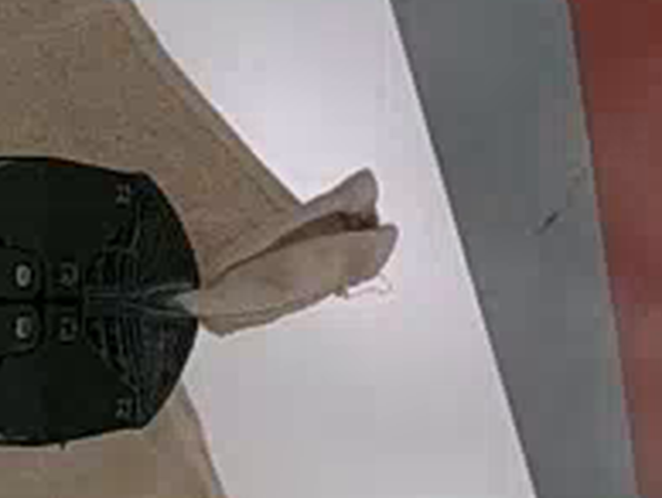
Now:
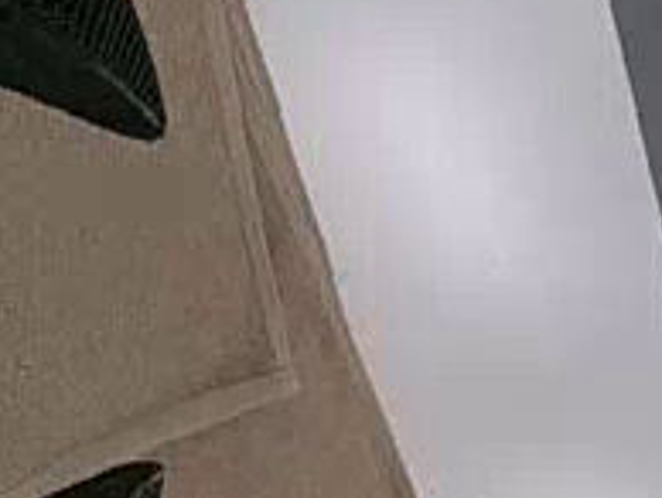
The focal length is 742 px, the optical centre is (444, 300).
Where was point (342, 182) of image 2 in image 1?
[215, 370]
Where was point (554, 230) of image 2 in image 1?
[396, 375]
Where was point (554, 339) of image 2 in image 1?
[397, 461]
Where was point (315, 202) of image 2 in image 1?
[192, 390]
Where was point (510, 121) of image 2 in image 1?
[358, 298]
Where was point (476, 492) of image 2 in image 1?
out of view
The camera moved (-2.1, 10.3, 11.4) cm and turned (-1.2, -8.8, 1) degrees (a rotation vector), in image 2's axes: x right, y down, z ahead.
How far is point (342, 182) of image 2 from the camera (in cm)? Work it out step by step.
Match in image 1: (215, 370)
Lens distortion: small
Corrected for the turn = (215, 370) rotated by (1.2, 8.8, -1) degrees = (336, 355)
Shift in y = 355 - 182 = 173 px
Pixels from centre = 355 - 300 = 55 px
Depth = (focal length * move down - pixels from centre * move ahead) / shift = (742 * 10.3 - 55 * 11.4) / 173 = (7642.6 - 627) / 173 = 7015.6 / 173 = 40.6 cm
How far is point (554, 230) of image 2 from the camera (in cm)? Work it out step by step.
Match in image 1: (396, 375)
Lens distortion: small
Corrected for the turn = (396, 375) rotated by (1.2, 8.8, -1) degrees = (511, 359)
Shift in y = 359 - 230 = 129 px
Pixels from centre = 359 - 300 = 59 px
Depth = (focal length * move down - pixels from centre * move ahead) / shift = (742 * 10.3 - 59 * 11.4) / 129 = (7642.6 - 672.6) / 129 = 6970 / 129 = 54.0 cm
